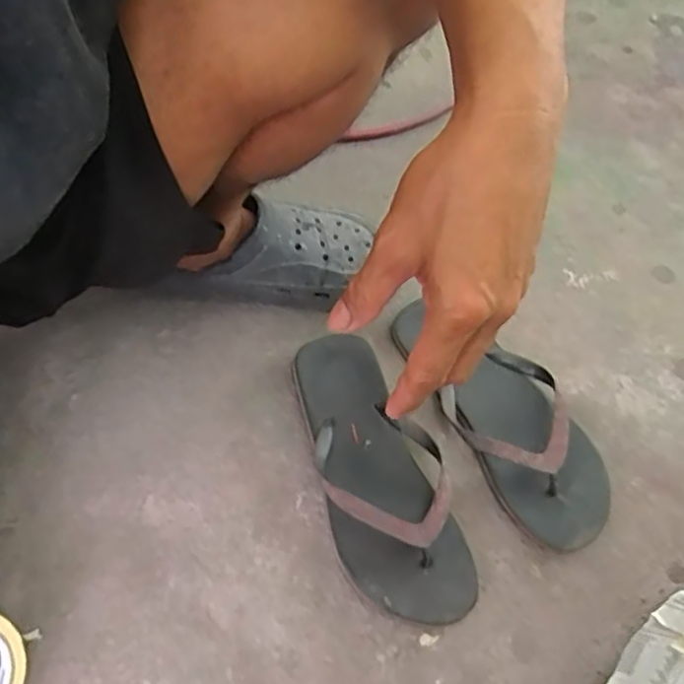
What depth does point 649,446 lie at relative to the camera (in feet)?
1.994

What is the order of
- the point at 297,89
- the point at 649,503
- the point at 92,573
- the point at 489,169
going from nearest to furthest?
the point at 489,169, the point at 297,89, the point at 92,573, the point at 649,503

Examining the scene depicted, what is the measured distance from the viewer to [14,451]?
570 mm

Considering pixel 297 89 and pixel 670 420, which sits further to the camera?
pixel 670 420

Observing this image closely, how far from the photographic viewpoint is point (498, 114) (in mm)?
272

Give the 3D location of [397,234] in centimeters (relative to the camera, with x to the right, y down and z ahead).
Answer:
(2.6, -5.1, 30.3)

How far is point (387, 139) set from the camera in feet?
2.619

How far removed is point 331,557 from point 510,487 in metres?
0.168

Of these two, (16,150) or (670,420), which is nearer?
(16,150)

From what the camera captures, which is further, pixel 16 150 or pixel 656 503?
pixel 656 503

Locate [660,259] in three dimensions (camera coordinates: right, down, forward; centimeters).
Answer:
(35.4, -9.1, 71.5)

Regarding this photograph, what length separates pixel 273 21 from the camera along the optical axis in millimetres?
337

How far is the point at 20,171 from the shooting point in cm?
30.2

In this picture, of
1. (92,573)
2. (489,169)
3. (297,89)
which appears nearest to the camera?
(489,169)

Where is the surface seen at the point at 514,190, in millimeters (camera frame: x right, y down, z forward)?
(77, -67, 285)

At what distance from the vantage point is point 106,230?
0.439m

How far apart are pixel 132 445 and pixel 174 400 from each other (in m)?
0.056

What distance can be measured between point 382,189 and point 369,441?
1.061 feet

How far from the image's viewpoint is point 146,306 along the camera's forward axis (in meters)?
0.652

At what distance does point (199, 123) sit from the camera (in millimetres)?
388

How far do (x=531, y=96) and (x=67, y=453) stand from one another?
1.582 ft

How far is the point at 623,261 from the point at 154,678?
0.611m

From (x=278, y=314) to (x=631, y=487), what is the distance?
0.370 meters
